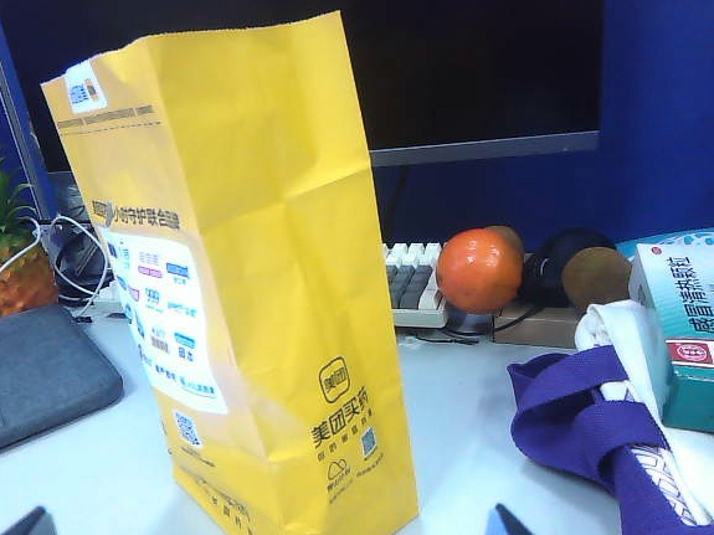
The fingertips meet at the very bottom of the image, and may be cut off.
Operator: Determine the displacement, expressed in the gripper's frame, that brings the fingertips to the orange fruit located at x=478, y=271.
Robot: 13.9 cm to the right, 16.4 cm down and 38.1 cm forward
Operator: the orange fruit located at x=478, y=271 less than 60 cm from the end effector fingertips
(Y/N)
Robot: Y
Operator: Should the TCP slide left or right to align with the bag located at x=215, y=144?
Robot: left
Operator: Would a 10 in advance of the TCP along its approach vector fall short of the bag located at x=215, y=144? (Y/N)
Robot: N
